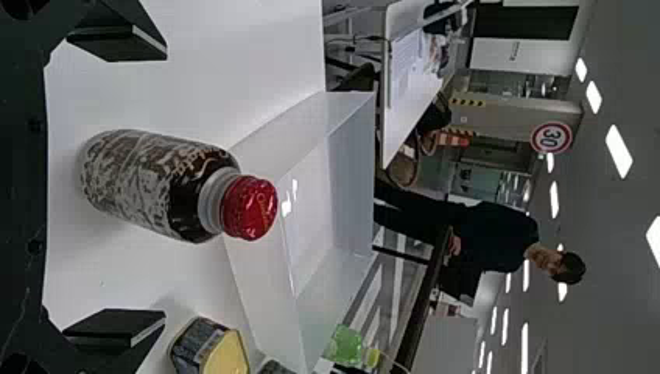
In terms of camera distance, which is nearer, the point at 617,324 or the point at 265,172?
the point at 265,172

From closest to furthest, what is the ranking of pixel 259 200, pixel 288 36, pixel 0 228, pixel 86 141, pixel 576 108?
pixel 0 228 → pixel 259 200 → pixel 86 141 → pixel 288 36 → pixel 576 108

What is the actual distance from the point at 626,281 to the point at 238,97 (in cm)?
500.5

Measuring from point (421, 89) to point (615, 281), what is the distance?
4.144m

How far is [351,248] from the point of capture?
673mm

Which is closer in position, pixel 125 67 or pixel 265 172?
pixel 125 67

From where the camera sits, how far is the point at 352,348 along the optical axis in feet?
1.902

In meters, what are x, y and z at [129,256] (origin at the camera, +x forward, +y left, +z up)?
(0.277, 0.166, -0.059)

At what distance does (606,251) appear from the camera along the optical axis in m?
4.424

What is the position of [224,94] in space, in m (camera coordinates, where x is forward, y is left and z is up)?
(0.343, 0.108, 0.093)

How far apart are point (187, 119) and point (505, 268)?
91.72 inches

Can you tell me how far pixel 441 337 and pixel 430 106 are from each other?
132.0 centimetres

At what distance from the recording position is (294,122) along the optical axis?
0.414 meters

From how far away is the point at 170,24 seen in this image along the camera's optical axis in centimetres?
27.2

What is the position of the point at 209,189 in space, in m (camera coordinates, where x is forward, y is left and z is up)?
(0.195, 0.070, -0.002)

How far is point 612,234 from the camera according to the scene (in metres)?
4.326

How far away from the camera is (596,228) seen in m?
4.866

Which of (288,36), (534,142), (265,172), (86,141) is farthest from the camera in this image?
(534,142)

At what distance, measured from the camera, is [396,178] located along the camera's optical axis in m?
1.687

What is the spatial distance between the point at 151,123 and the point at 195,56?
0.244ft

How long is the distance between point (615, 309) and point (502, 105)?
4.952 m

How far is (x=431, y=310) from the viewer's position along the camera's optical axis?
1812 millimetres
